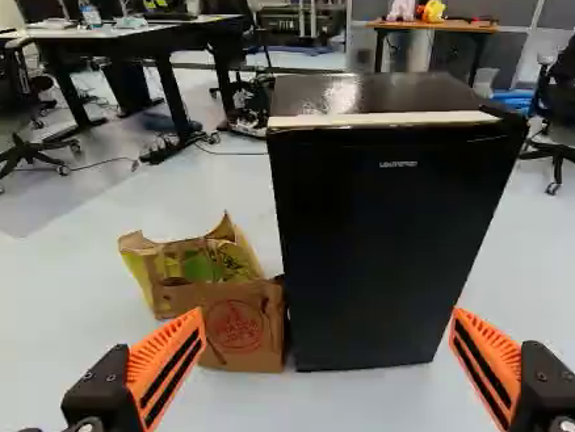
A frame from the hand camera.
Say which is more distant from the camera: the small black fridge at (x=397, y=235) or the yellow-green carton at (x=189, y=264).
yellow-green carton
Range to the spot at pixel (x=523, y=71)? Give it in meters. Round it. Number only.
2.80
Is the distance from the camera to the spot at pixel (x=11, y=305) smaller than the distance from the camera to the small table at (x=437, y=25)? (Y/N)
Y
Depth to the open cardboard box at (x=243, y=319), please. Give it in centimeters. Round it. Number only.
93
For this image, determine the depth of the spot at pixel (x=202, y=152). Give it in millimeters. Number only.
2425
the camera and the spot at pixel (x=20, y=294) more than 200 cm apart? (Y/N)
N
